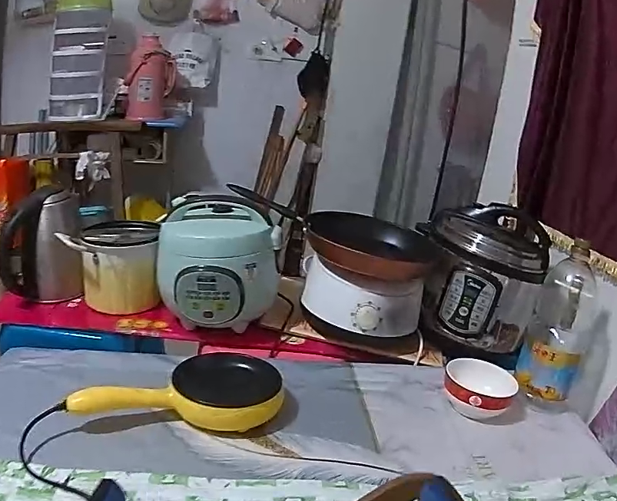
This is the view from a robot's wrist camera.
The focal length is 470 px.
The depth offset of the surface at (34, 1) relative to the surface at (438, 346) is 0.95 meters.
Seen from the camera, the surface at (438, 21) lies at a depth of 2.07 meters.
From the lens, the surface at (511, 106) is about 1.14 meters away.
Checking the surface at (404, 307) against the surface at (350, 93), the one with less depth is the surface at (404, 307).
